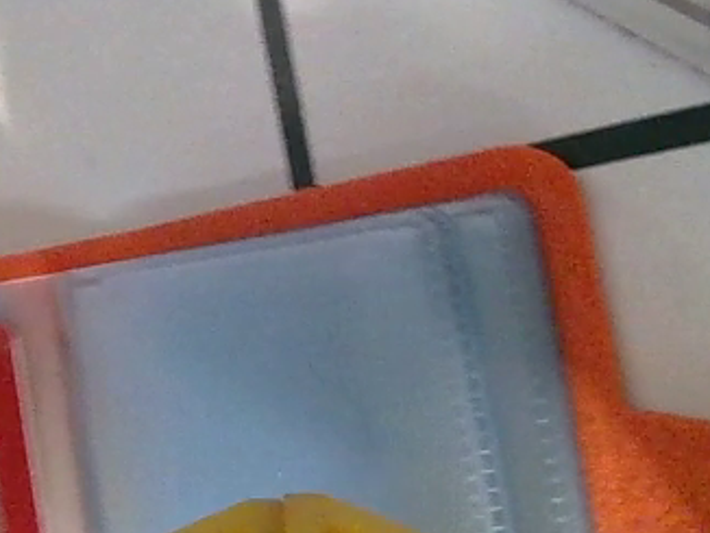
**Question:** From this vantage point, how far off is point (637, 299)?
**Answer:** about 95 millimeters

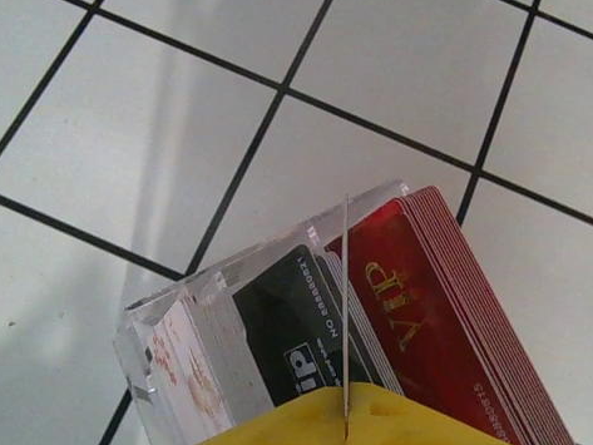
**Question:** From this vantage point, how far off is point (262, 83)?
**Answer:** about 238 millimeters

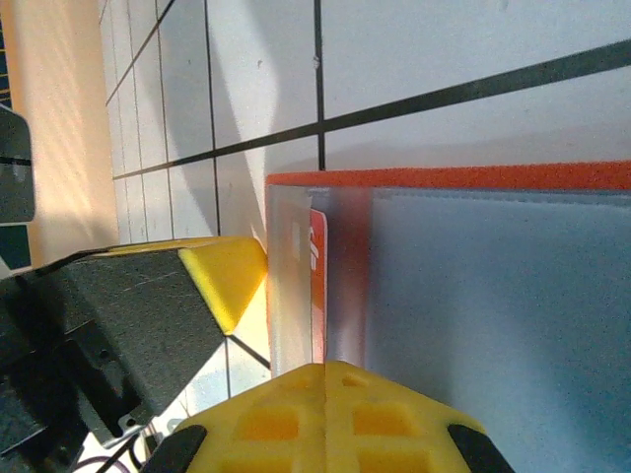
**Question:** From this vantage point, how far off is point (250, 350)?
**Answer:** about 195 millimeters

